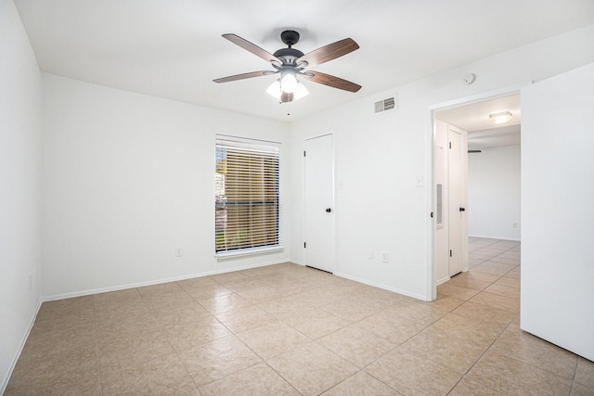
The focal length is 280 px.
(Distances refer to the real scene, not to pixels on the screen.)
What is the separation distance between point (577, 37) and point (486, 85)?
0.66m

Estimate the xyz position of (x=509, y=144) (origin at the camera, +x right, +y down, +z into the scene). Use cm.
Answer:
(547, -139, 723)

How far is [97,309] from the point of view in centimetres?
296

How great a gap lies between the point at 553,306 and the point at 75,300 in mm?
4683

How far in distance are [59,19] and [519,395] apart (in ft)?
13.4

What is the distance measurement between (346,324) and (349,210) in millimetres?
1818

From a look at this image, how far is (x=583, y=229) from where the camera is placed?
2.08m

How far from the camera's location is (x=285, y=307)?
304 cm

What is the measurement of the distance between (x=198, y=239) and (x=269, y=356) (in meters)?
2.54

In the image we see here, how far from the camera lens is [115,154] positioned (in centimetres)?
356

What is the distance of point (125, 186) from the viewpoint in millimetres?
3631

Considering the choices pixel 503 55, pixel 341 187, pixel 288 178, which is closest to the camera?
pixel 503 55

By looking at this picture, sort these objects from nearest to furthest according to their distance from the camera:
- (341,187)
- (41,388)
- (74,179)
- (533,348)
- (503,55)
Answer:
(41,388) < (533,348) < (503,55) < (74,179) < (341,187)

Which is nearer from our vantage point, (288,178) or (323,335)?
(323,335)

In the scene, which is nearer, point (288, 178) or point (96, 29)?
point (96, 29)

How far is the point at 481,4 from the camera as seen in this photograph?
6.49ft

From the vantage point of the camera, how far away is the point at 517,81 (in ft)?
8.38

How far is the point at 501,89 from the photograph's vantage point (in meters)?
2.64

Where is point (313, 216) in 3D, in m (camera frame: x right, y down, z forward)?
(0.28, 0.32, 4.76)

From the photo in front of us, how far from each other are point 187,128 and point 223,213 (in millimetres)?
1397

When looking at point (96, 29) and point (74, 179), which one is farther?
point (74, 179)

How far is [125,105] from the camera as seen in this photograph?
3623mm

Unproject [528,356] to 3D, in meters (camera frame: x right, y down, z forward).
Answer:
(1.72, 1.18, 2.08)
